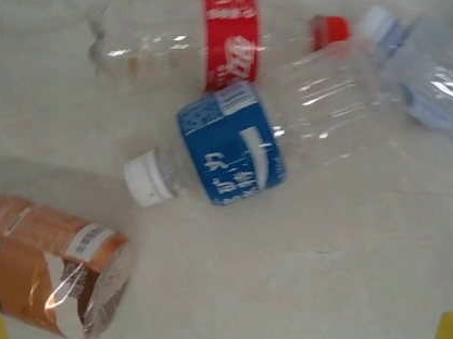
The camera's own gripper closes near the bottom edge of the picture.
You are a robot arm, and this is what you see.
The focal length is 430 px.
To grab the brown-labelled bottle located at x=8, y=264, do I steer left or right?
The answer is left.

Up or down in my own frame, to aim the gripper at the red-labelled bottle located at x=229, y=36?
Go up.

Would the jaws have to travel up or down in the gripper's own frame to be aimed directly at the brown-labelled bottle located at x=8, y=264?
Shift down.

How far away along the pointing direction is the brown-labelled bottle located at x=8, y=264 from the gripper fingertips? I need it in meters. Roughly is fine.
Something like 0.10m.

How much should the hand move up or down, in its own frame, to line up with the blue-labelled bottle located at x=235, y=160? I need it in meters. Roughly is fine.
Go 0.02m down.

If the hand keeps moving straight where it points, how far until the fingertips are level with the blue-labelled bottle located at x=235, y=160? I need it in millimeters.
139mm along the approach axis.

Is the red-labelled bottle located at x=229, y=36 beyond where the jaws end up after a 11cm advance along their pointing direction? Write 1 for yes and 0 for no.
1

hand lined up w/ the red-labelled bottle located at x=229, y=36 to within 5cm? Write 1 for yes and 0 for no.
1

